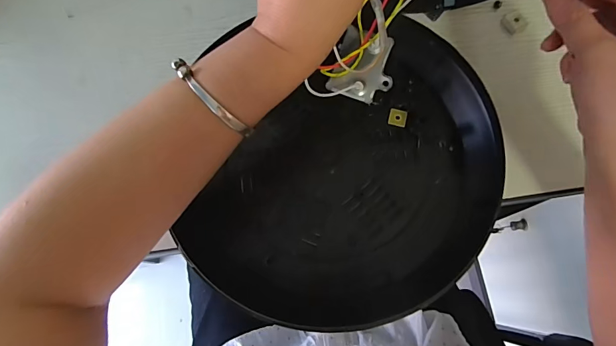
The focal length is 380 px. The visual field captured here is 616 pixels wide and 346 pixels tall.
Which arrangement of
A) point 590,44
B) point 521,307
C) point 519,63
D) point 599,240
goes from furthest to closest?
point 521,307 → point 519,63 → point 599,240 → point 590,44

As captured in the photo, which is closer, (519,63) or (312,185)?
(312,185)

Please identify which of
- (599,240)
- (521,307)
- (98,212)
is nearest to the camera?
(98,212)

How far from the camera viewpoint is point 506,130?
0.331 metres

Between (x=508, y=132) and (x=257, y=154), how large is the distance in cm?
21.9

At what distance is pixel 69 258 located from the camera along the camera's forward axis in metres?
0.183

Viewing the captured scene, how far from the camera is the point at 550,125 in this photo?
12.68 inches

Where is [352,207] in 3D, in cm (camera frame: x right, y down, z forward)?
(3.5, 2.7, 30.2)

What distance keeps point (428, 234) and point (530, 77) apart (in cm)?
17.8

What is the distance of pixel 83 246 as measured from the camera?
185mm

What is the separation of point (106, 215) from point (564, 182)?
0.330 metres

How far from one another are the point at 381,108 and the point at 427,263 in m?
0.133

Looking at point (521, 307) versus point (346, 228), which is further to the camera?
point (521, 307)

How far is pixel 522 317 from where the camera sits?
0.831 meters

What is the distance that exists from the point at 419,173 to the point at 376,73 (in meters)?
0.094

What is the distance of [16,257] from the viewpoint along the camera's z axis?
7.03 inches

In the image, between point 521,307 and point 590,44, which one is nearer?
point 590,44

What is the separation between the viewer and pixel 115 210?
0.190 m

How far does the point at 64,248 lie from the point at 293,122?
0.648 ft

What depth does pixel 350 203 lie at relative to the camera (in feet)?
0.994

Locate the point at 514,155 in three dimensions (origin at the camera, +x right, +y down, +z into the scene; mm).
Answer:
(178, -15, 324)

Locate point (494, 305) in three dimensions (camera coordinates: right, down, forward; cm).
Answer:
(43.7, 31.2, 88.3)

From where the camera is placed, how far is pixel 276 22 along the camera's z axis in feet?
0.669
